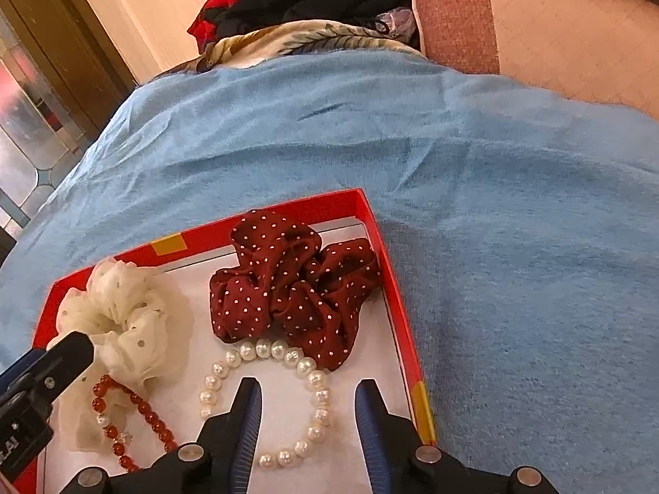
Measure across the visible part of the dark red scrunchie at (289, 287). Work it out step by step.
Actual size ≈ 7.9 cm
Edge pixels: (222, 268), (359, 310)
Apparent size = √((359 − 222)² + (310 − 268)²) = 143 px
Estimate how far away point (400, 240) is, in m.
0.207
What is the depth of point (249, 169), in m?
0.287
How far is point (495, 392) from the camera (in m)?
0.143
